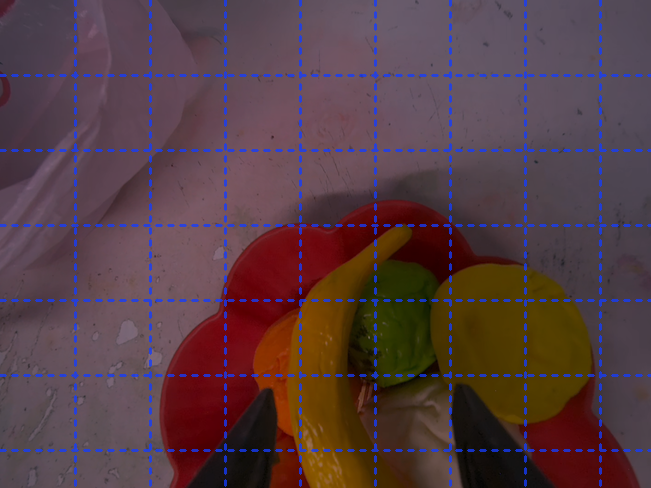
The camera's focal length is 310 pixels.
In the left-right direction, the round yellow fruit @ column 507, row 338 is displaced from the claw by 0.059 metres right.
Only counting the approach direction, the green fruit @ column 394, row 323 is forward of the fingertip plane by 0.059 metres.
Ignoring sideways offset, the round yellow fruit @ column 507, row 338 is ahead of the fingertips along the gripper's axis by 0.028 metres.
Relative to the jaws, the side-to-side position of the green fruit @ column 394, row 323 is 0.019 metres right.
